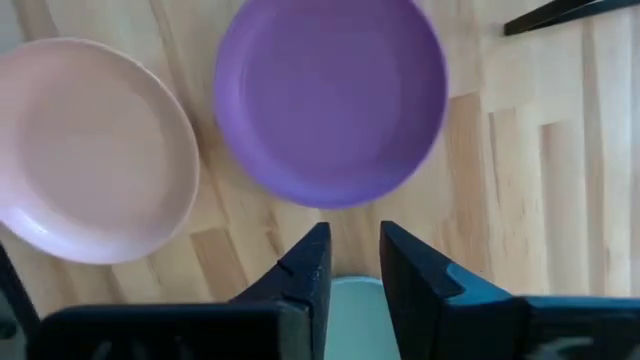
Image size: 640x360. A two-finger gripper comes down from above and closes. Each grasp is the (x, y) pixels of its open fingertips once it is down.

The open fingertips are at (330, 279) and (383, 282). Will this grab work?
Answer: Yes

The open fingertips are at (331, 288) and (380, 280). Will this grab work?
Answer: Yes

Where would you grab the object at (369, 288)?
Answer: [[332, 284], [381, 284]]

